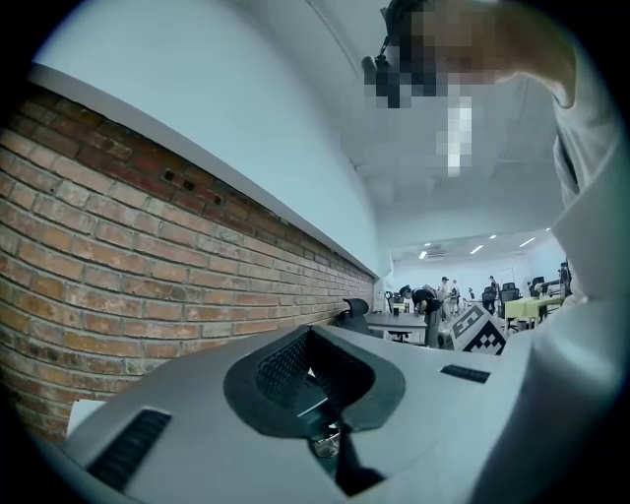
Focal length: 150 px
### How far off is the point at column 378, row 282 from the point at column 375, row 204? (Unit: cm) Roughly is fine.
177 centimeters

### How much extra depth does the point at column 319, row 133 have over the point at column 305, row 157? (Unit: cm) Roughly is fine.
23 centimeters

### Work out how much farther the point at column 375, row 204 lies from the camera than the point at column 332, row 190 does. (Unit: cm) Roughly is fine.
212 centimeters

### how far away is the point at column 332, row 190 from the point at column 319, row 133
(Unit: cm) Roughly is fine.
52 centimeters

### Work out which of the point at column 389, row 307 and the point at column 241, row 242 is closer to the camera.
the point at column 241, row 242

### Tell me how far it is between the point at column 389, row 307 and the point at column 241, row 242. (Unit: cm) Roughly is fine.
293 centimeters

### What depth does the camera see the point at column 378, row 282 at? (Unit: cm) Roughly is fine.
293 centimeters

